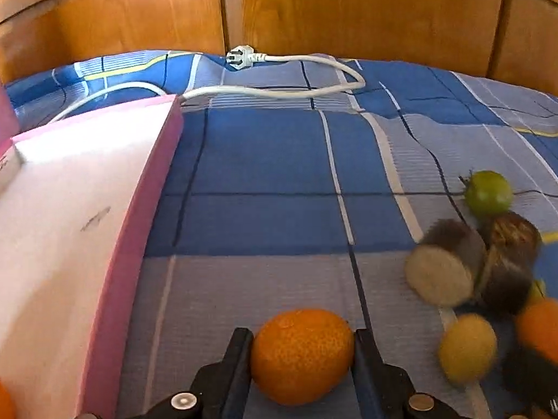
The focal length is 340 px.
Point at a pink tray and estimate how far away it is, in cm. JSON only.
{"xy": [26, 279], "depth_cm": 14.5}
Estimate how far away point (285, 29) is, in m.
0.353
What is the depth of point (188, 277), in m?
0.157
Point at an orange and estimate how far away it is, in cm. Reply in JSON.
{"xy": [302, 350], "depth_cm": 10.3}
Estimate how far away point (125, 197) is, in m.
0.189
